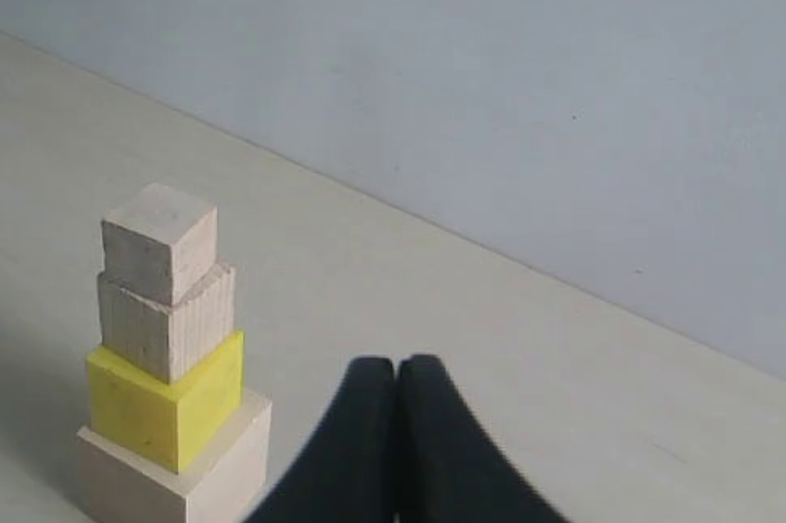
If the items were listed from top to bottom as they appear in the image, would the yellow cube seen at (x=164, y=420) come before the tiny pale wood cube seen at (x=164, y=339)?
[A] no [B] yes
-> [A]
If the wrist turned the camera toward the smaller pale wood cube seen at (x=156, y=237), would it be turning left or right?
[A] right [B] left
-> [B]
